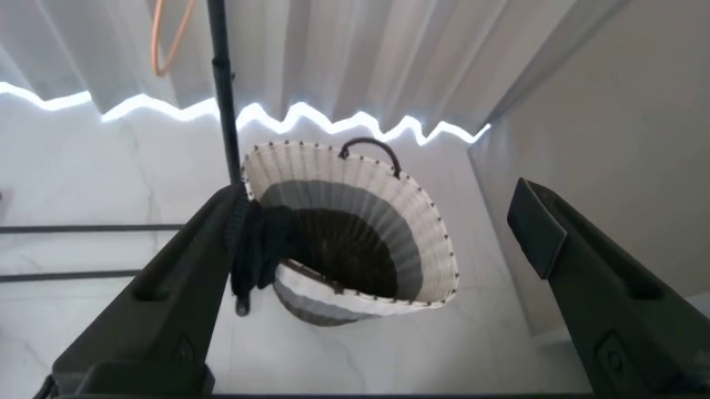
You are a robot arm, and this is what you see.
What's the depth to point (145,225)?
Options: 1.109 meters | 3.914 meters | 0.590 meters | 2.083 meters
1.109 meters
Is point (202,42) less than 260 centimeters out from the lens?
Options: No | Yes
Yes
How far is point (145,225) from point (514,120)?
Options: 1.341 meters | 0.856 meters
1.341 meters
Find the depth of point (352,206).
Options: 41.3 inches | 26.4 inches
41.3 inches
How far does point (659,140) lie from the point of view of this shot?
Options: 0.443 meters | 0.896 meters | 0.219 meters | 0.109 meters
0.896 meters
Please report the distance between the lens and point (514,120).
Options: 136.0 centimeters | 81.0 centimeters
136.0 centimeters
